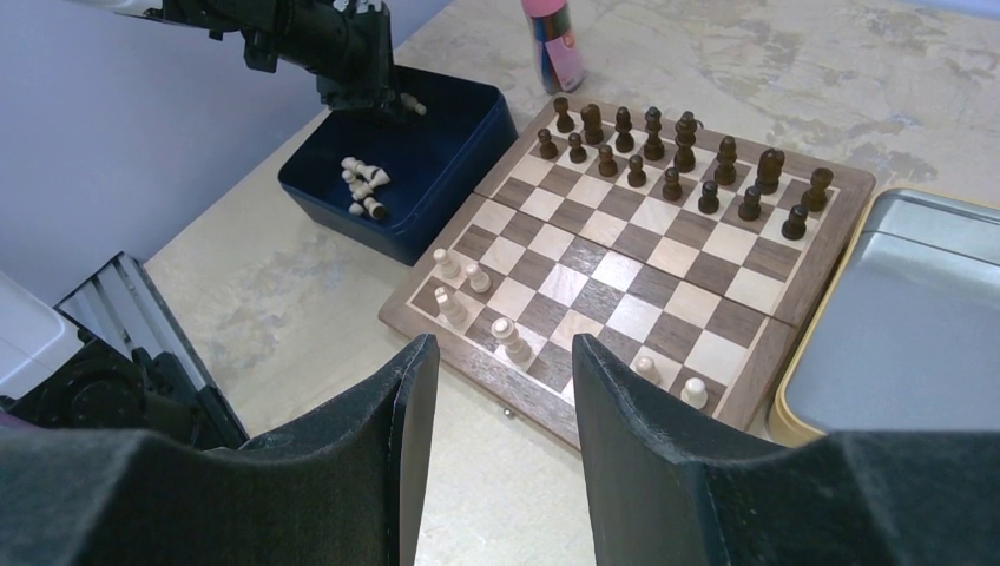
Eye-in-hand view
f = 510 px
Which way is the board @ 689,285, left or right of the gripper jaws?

Right.

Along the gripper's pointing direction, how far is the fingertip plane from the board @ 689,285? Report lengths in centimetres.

15 centimetres.

